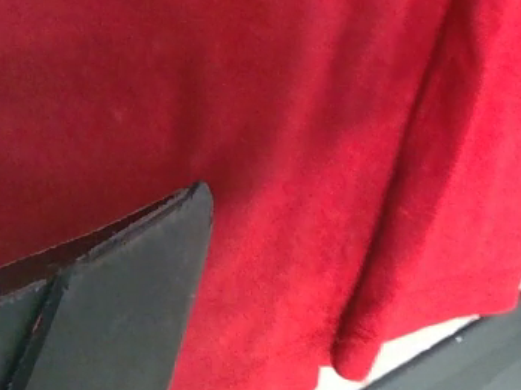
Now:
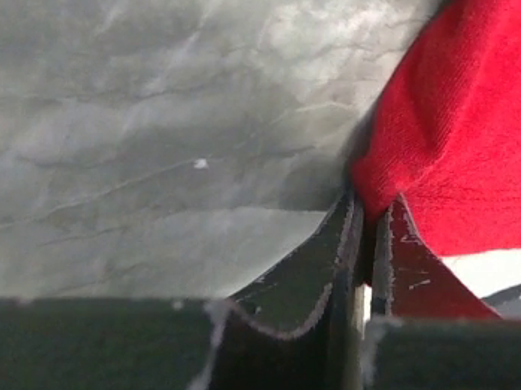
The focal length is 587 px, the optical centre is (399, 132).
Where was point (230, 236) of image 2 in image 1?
out of view
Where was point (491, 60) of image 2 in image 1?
hidden
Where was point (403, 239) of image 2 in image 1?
on the gripper
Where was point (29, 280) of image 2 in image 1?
out of view
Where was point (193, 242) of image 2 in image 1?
out of view
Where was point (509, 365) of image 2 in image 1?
on the gripper
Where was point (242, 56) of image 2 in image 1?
out of view
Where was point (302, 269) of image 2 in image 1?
on the gripper
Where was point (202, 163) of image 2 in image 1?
out of view
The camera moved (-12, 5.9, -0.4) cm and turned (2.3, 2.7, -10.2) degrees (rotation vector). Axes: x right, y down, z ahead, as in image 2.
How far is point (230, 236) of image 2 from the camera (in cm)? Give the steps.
Match in image 1: out of view, so can't triangulate
Depth by eye ≈ 13.1 cm
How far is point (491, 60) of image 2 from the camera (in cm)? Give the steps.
Match in image 1: hidden, so can't triangulate
Depth by eye ≈ 14.9 cm
